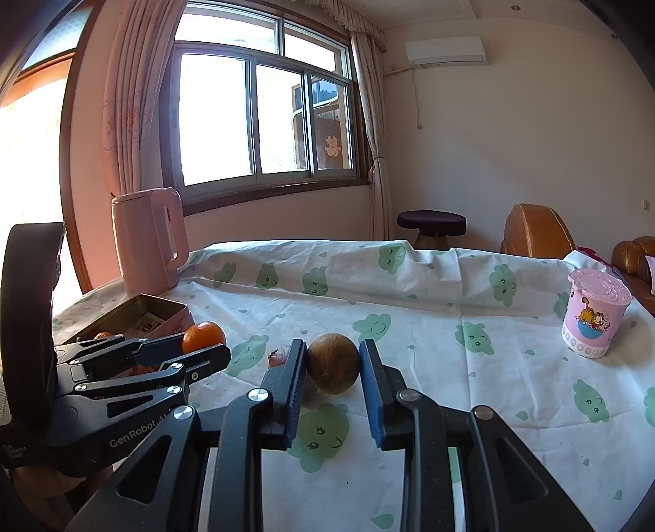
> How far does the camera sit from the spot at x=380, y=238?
2.37m
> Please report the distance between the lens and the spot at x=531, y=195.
1.61m
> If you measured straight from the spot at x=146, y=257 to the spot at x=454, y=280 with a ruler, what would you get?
0.55m
